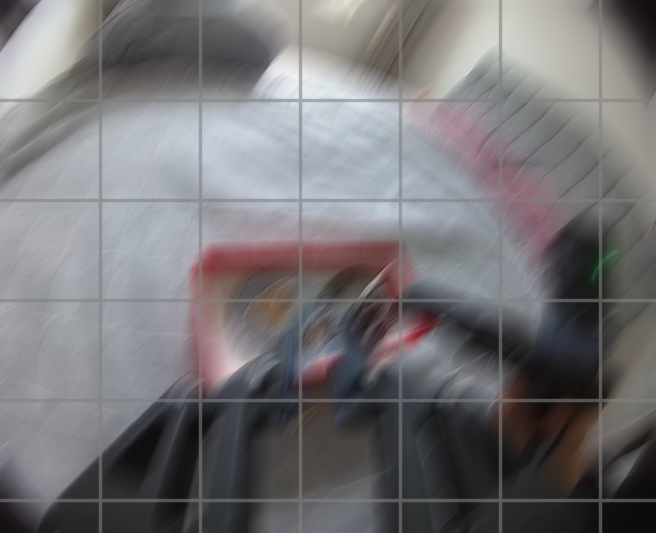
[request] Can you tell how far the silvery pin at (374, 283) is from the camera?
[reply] The camera sees the silvery pin at (374, 283) at a depth of 8.7 inches.
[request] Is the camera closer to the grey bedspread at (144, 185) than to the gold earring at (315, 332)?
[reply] no
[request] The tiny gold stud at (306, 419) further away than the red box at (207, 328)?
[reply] yes
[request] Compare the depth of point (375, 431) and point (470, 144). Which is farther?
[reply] Between point (375, 431) and point (470, 144), the one lying at greater depth is point (470, 144).
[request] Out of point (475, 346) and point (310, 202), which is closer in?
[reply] In the depth comparison of point (475, 346) and point (310, 202), the closer one is point (475, 346).
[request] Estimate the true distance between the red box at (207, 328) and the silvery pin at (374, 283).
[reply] Between the red box at (207, 328) and the silvery pin at (374, 283), the distance is 5.7 inches.
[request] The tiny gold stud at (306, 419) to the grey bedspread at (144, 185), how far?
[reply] The real-world distance between the tiny gold stud at (306, 419) and the grey bedspread at (144, 185) is approximately 11.7 inches.
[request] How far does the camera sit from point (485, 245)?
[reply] The distance between the lens and point (485, 245) is 18.7 inches.
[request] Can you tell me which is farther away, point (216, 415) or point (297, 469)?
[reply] Comparing how far point (216, 415) and point (297, 469) are from the camera, the farther is point (297, 469).
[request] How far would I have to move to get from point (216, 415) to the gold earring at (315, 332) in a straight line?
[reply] Measured in 3D, the distance from point (216, 415) to the gold earring at (315, 332) is 2.7 inches.
